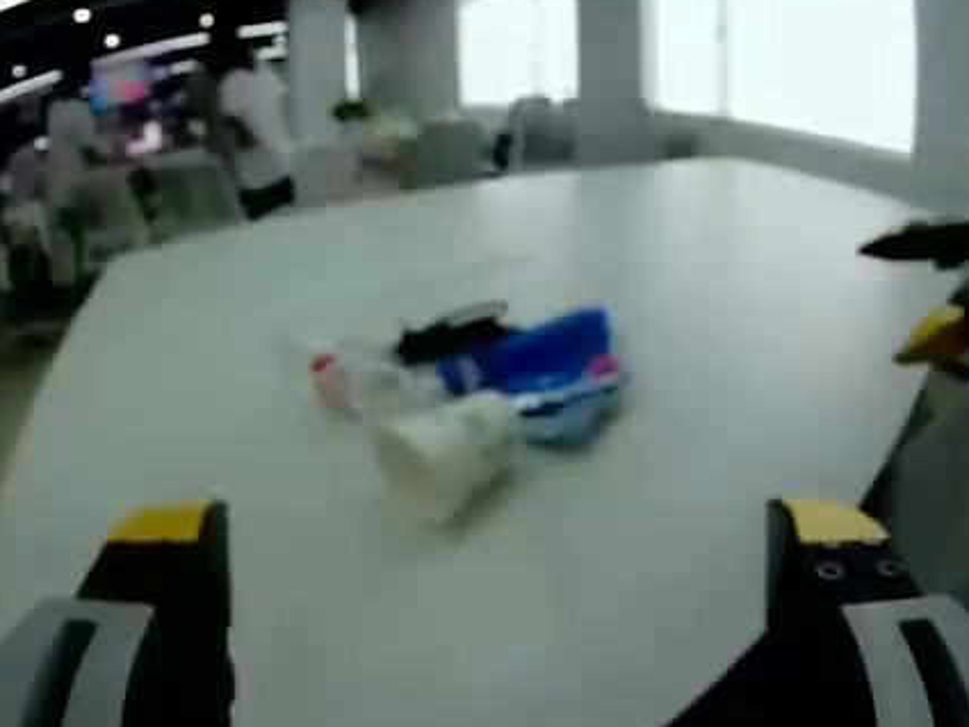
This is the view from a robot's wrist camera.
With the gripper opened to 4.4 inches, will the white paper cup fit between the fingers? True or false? True
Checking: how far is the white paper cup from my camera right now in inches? 10.8 inches
